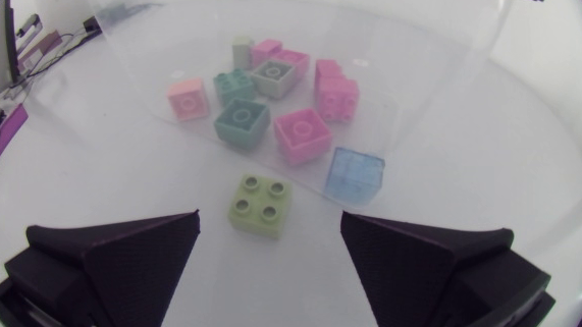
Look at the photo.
<question>Give the depth of point (395, 158) relative to the camera. Give it in cm.</question>
<answer>17.6 cm</answer>
<question>Please determine how far apart point (395, 158) and point (224, 268) are. Give it in cm.</question>
<answer>15.0 cm</answer>
<question>Tell me the distance from the viewpoint to point (213, 293). Give it in cm.</question>
<answer>11.6 cm</answer>
<question>Tell me how far into the scene point (373, 171) sits, measured from the camera. Give it in cm.</question>
<answer>13.0 cm</answer>
<question>Determine the distance from point (249, 318) to point (213, 293). Give it in cm.</question>
<answer>2.6 cm</answer>
<question>When you look at this photo, can you tell me which of the two, point (249, 318) or point (189, 147), is positioned farther away from the camera that took it?</question>
<answer>point (189, 147)</answer>
